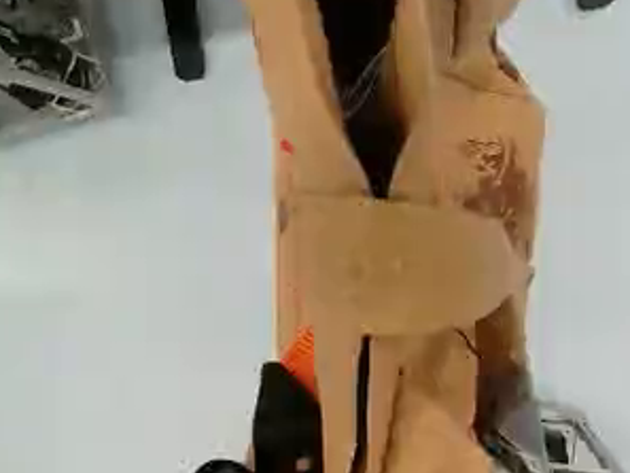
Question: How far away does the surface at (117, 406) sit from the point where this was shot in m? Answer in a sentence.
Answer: Looking through the camera, the surface at (117, 406) is about 1.34 m away.

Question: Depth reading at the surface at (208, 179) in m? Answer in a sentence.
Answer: The camera depth at the surface at (208, 179) is 1.25 m.

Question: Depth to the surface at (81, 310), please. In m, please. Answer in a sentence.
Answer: Along the camera's viewing axis, the surface at (81, 310) is 1.35 m out.

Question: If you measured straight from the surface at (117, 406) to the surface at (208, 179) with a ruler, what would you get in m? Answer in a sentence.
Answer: Taking depth into account, the surface at (117, 406) and the surface at (208, 179) are 0.65 m apart.

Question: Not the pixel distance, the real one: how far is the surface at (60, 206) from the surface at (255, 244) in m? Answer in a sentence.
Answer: The 3D distance between the surface at (60, 206) and the surface at (255, 244) comes to 0.54 m.

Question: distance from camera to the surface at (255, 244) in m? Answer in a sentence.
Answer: The distance between the camera and the surface at (255, 244) comes out to 1.23 m.

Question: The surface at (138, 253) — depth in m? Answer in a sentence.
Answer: In this image, the depth of the surface at (138, 253) is roughly 1.30 m.

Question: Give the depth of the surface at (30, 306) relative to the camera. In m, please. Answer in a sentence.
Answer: The surface at (30, 306) has a depth from the camera of 1.38 m.

